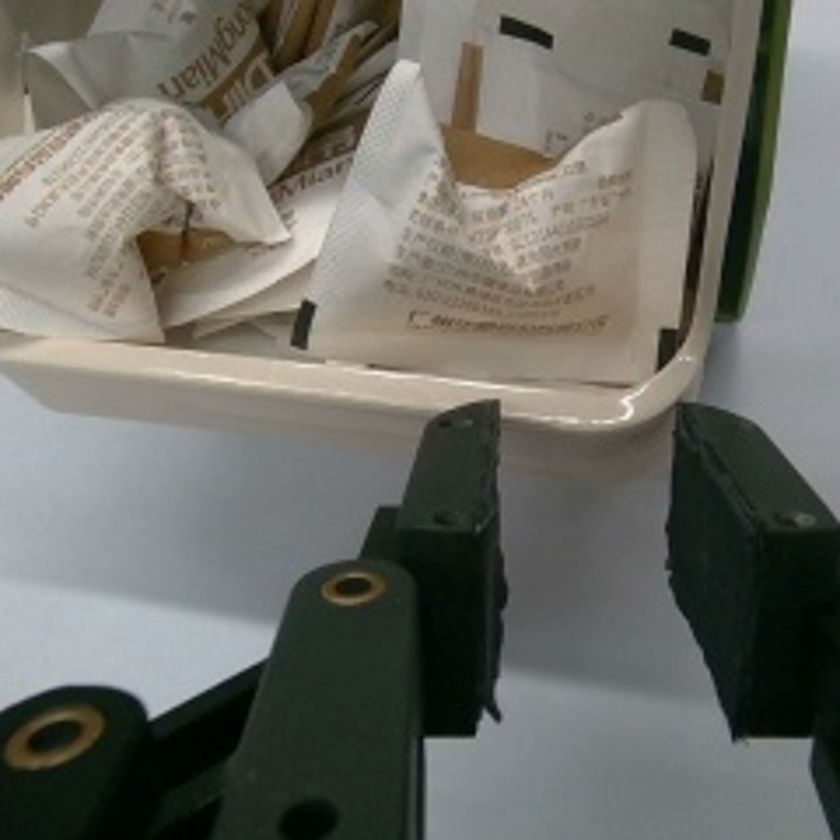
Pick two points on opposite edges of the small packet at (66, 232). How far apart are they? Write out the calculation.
Real size ≈ 2.8 cm
Endpoints: (35, 133), (99, 337)
Size in pixels = √((99 − 35)² + (337 − 133)²) = 214 px
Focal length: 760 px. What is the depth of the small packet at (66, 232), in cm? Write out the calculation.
Depth = focal length × real size / size in pixels = 760 × 2.8 / 214 = 9.9 cm
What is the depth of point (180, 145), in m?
0.120
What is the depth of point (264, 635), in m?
0.159
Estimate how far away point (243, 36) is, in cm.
14.2
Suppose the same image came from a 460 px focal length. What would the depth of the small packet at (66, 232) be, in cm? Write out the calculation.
Depth = focal length × real size / size in pixels = 460 × 2.8 / 214 = 6.0 cm
